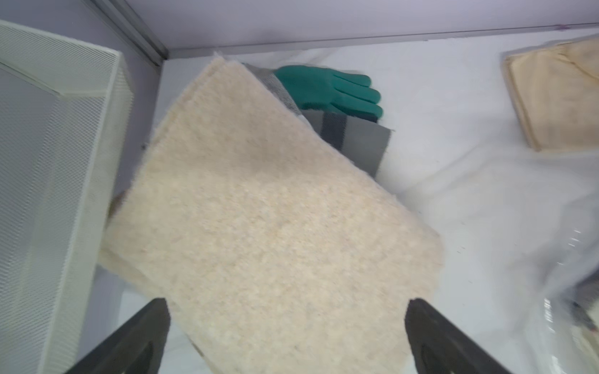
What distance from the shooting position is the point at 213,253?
22.4 cm

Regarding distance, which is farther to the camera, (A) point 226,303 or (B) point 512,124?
(B) point 512,124

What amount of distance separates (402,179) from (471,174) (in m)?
0.09

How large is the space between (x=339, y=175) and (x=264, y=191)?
7.2 centimetres

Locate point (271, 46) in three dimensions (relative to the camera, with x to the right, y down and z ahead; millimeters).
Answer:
(-50, -231, 412)

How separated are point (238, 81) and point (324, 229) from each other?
6.26 inches

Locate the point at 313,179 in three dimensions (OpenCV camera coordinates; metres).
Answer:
(0.013, -0.007, 0.228)

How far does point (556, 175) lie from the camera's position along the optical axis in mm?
311

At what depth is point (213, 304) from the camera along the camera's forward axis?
0.727ft

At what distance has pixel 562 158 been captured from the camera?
0.31 m

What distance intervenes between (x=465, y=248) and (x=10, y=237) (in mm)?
501

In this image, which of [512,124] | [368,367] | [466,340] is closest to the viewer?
[466,340]

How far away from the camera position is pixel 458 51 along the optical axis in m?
0.36

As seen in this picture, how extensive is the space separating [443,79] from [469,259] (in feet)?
0.78

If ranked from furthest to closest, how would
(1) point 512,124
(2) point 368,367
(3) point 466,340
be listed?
(1) point 512,124 > (2) point 368,367 > (3) point 466,340

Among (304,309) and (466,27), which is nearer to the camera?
(304,309)

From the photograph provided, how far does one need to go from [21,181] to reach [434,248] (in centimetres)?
41.8

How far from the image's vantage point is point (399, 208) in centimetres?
23.7

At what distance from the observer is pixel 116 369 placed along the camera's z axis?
0.219 ft

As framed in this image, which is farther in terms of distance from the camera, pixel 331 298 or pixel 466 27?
pixel 466 27

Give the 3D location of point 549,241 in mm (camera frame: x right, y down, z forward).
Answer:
(298, 60, 299)

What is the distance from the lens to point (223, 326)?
8.64 inches

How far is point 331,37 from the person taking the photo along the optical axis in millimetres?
393
